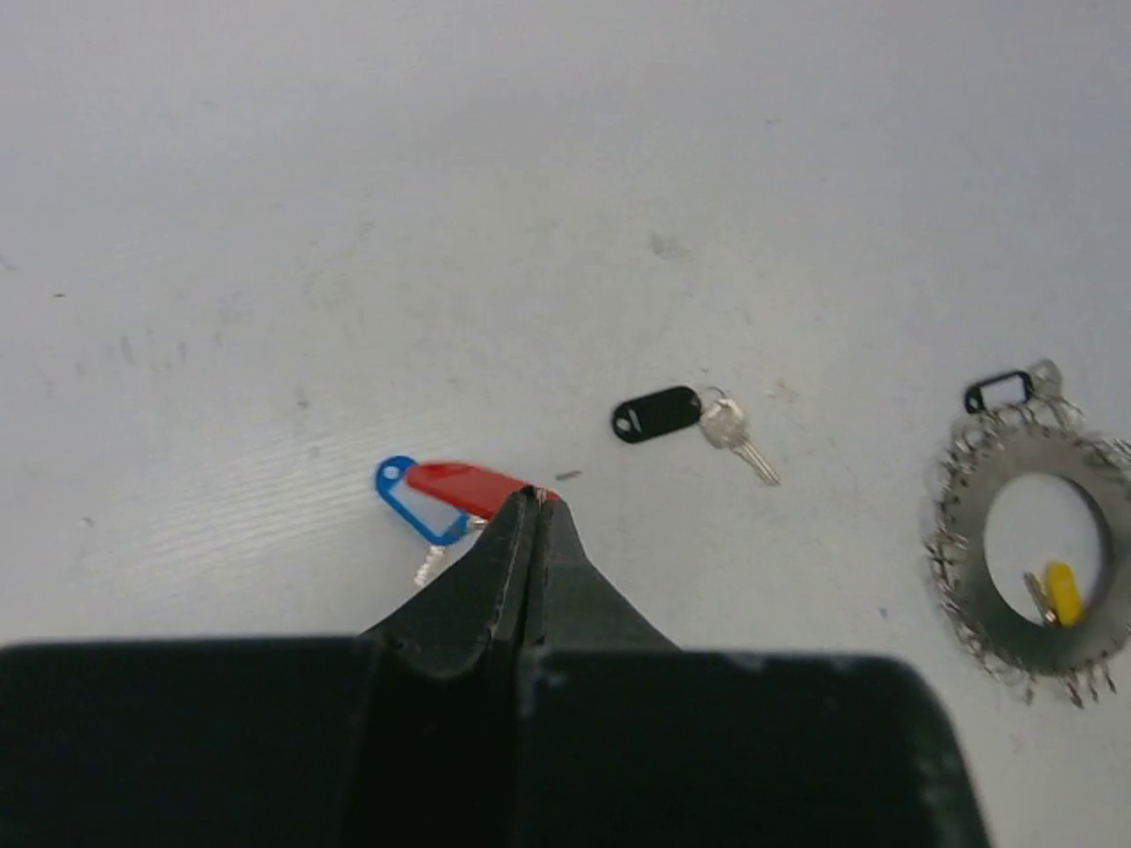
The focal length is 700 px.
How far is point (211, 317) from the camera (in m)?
0.299
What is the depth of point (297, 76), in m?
0.321
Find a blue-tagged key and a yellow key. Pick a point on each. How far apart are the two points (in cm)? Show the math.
Blue-tagged key: at (433, 520), depth ≈ 30.8 cm
Yellow key: at (1062, 590), depth ≈ 38.7 cm
Offset in the image plane ≈ 34.3 cm
Depth offset = 38.7 − 30.8 = 7.9 cm
Total distance = √(offset in the image plane² + depth offset²) = √(34.3² + 7.9²) = 35.2 cm
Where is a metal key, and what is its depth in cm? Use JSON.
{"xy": [725, 419], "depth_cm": 35.4}
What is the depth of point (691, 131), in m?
0.370
